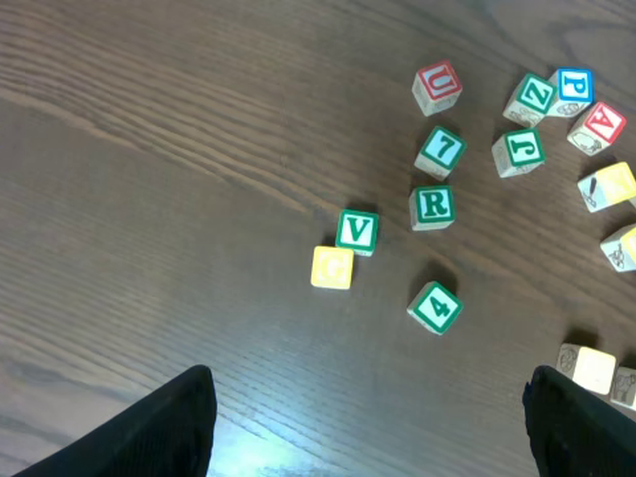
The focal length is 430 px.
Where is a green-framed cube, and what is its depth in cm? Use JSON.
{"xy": [357, 236], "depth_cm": 33.6}
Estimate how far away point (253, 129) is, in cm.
37.7
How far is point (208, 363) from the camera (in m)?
0.344
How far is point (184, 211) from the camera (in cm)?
36.2
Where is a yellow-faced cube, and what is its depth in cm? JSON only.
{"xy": [333, 259], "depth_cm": 33.2}
